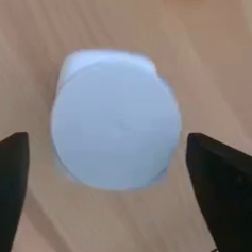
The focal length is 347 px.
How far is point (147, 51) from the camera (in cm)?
18.8
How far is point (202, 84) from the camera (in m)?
0.189
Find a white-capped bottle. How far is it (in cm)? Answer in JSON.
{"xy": [114, 118], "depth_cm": 9.9}
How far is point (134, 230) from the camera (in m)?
0.188
